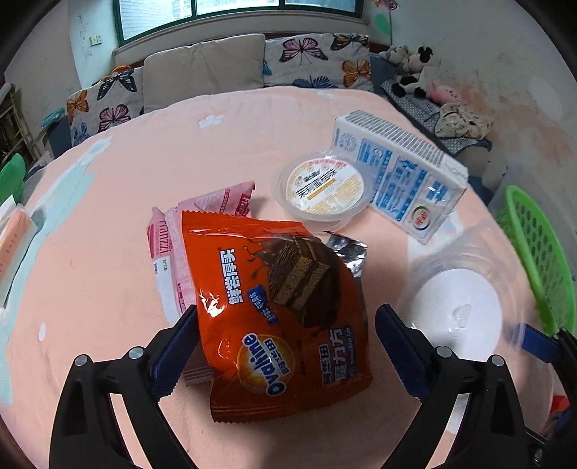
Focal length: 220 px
What depth would a depth sensor at the camera report for point [293, 378], in centimetres? Digits only.
9
What depth would a depth sensor at the camera report for point [174, 350], in centimetres? Digits only.
7
What depth would a depth sensor at the camera report for point [383, 170], in centimetres? Digits only.
15
What depth would a depth sensor at the camera report for point [326, 100], in centimetres? Digits only.
33
